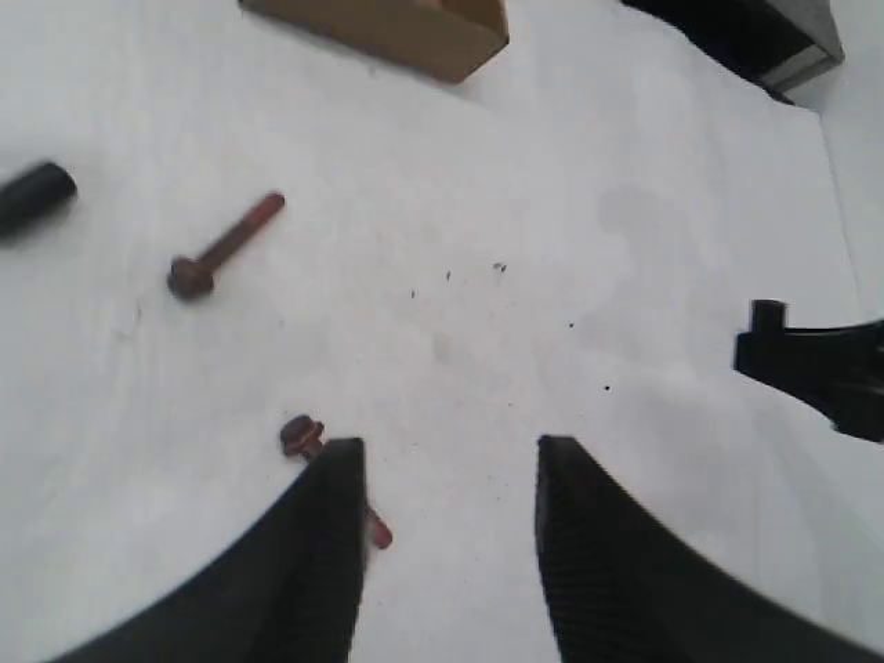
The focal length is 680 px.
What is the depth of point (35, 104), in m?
0.27
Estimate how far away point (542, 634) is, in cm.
36.3
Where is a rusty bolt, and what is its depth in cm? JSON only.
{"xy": [300, 437], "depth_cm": 29.3}
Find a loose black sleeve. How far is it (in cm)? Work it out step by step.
Location: (31, 198)
Opposite edges: (17, 176), (42, 220)
Size in pixels = √((42 − 17)² + (220 − 176)²) = 51 px
Actual size ≈ 1.9 cm
Distance = focal length × actual size ÷ size in pixels = 680 × 1.9 ÷ 51 = 25.3 cm
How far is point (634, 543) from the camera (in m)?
0.08
